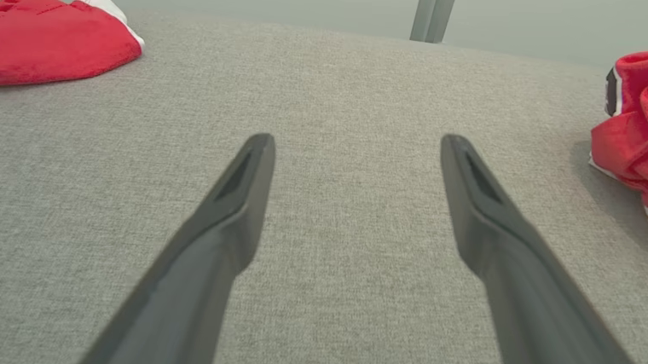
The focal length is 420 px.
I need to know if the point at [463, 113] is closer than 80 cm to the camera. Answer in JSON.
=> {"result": true}
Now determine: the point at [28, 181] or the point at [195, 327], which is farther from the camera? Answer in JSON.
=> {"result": "point at [28, 181]"}
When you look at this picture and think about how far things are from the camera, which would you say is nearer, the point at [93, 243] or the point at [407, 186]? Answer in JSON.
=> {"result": "point at [93, 243]"}
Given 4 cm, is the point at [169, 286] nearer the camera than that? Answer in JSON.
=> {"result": false}
